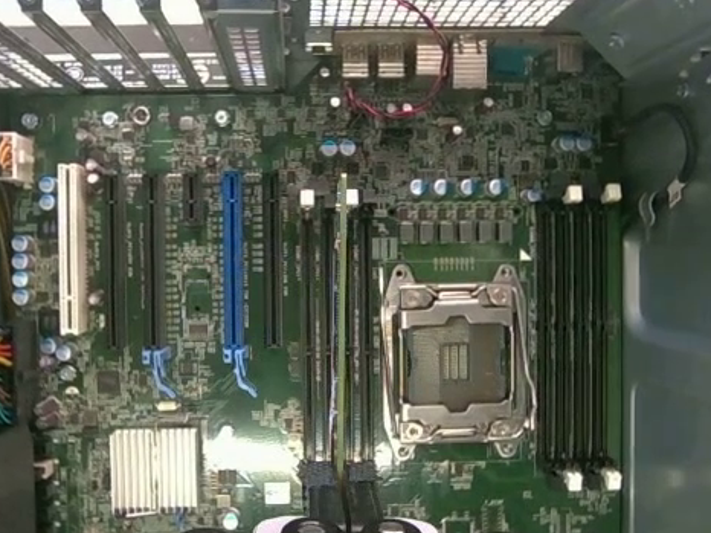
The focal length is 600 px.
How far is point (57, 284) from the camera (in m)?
0.317
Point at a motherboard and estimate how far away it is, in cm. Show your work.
Pixel: (250, 272)
Edge pixels: (38, 318), (620, 309)
Apparent span = sqrt((620 - 38)**2 + (318 - 309)**2) = 582 px
Physical span ~ 31.1 cm
Distance from the camera = focal length * physical span / apparent span = 600 * 31.1 / 582 = 32.1 cm
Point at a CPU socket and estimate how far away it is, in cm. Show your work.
Pixel: (453, 356)
Edge pixels: (454, 285), (461, 440)
Apparent span = sqrt((461 - 454)**2 + (440 - 285)**2) = 155 px
Physical span ~ 8.3 cm
Distance from the camera = focal length * physical span / apparent span = 600 * 8.3 / 155 = 32.1 cm
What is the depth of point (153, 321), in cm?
31.5
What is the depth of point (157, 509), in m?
0.313
